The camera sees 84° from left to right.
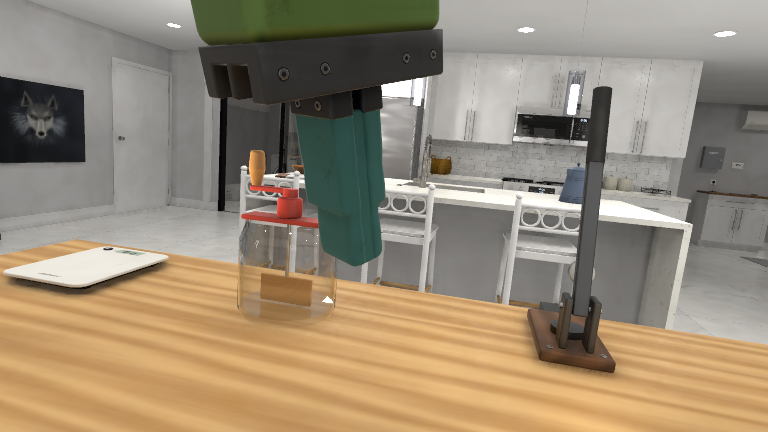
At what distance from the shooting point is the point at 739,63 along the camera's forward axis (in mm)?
4570

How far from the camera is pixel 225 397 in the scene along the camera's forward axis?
46.4 cm

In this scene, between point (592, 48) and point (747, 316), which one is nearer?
point (747, 316)

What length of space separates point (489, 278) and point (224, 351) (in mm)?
2577

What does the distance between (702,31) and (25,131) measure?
6586 mm

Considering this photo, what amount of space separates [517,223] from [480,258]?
636 millimetres

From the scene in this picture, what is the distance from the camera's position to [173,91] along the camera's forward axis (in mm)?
6578

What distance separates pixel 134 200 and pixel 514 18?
548.2cm

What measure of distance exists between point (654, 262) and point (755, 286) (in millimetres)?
3345

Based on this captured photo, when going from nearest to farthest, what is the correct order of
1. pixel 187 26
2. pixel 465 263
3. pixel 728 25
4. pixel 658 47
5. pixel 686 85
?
pixel 465 263 < pixel 728 25 < pixel 658 47 < pixel 686 85 < pixel 187 26

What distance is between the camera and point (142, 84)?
602.6 cm

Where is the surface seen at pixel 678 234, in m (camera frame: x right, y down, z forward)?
(1.621, 0.102, 2.361)

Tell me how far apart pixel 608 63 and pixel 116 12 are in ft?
17.668

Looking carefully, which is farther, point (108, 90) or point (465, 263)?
point (108, 90)

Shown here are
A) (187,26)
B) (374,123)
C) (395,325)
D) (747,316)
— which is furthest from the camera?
(187,26)

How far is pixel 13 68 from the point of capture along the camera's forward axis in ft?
14.371

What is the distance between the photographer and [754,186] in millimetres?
7186

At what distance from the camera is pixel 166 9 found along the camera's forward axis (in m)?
4.342

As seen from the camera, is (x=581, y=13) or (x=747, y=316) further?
(x=747, y=316)

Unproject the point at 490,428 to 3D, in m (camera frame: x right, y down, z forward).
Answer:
(0.111, 0.222, 0.449)

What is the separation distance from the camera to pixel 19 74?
444.2cm

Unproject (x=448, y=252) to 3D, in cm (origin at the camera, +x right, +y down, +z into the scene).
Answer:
(45.0, 25.4, 299.0)

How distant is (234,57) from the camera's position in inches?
5.94
